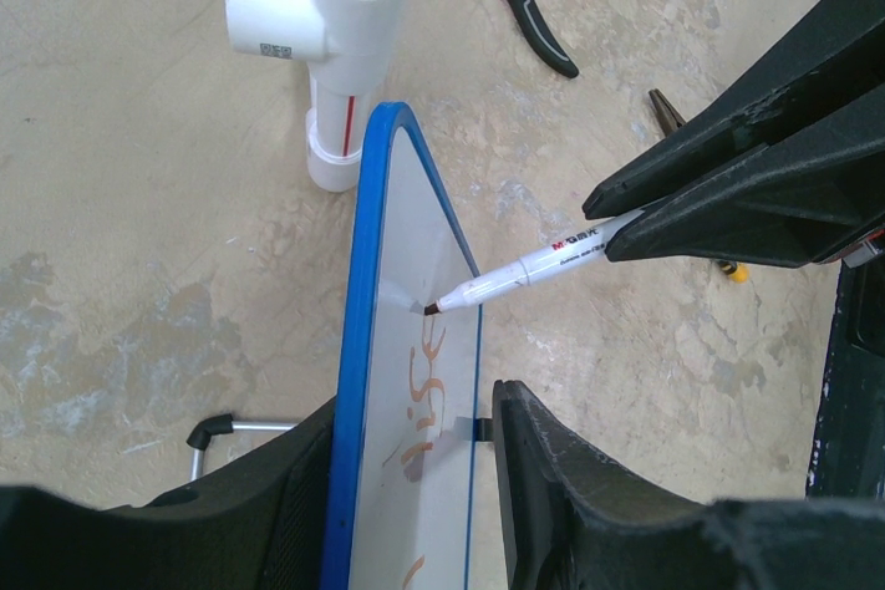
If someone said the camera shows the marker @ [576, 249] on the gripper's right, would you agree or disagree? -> agree
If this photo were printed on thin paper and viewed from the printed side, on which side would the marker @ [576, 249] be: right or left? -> right
